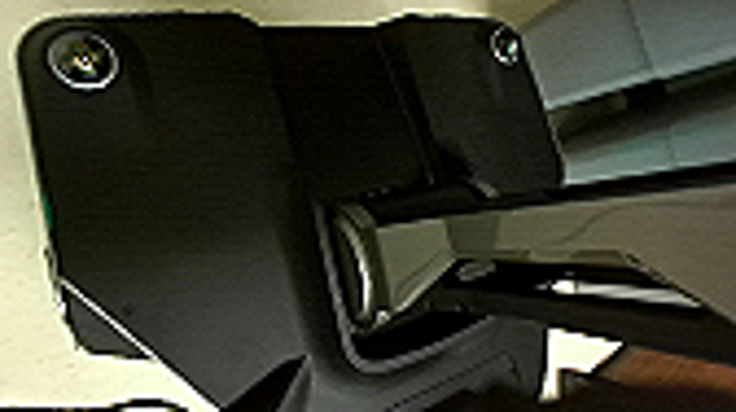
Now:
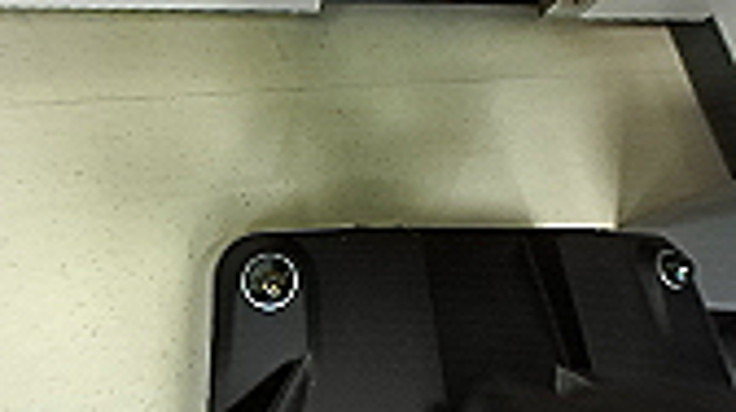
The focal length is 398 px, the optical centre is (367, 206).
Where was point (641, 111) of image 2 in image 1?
out of view
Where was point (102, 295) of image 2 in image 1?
out of view
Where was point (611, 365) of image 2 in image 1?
[450, 130]
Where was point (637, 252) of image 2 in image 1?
[474, 33]
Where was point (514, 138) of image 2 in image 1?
out of view
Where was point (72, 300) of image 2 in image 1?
out of view
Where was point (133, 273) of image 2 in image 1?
out of view
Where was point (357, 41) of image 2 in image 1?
out of view
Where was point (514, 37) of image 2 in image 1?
out of view
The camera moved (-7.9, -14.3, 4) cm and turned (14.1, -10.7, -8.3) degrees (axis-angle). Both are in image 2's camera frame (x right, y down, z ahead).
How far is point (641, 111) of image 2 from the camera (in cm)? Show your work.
Same point in image 1: out of view, so can't triangulate
Estimated depth ≈ 107.2 cm
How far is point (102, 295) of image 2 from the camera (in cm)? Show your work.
Same point in image 1: out of view, so can't triangulate
Estimated depth ≈ 64.3 cm
